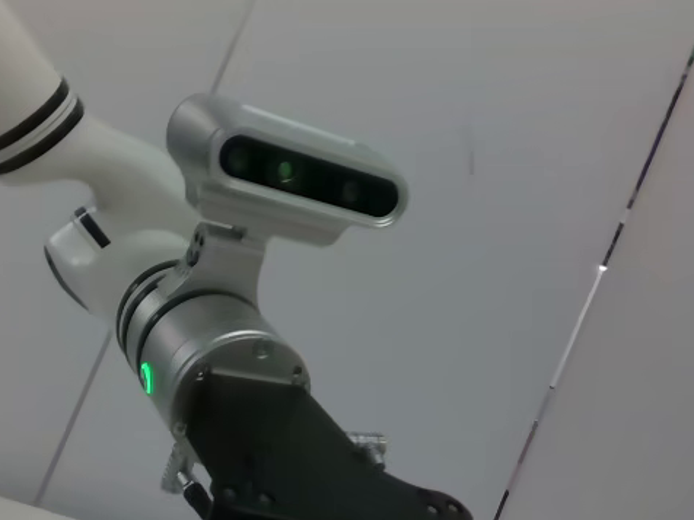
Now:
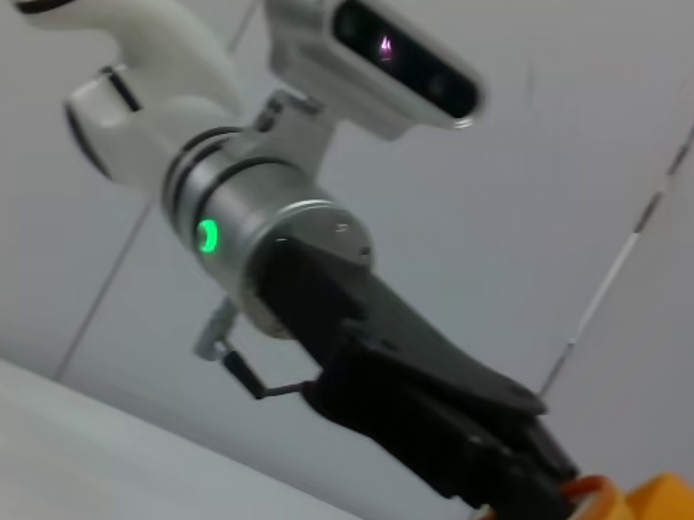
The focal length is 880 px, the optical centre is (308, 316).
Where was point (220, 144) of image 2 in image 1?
[158, 282]
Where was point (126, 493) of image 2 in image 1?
out of view
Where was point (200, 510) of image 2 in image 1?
out of view
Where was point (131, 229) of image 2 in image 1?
[100, 343]
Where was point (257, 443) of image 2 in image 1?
out of view
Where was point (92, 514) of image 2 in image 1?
out of view
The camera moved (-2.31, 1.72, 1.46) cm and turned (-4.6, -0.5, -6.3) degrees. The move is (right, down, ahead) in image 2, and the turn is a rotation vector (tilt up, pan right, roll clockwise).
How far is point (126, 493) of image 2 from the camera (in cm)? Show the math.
Match in image 1: out of view, so can't triangulate
Depth by eye ≈ 63.7 cm
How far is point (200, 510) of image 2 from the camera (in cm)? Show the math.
Match in image 1: out of view, so can't triangulate
Depth by eye ≈ 67.7 cm
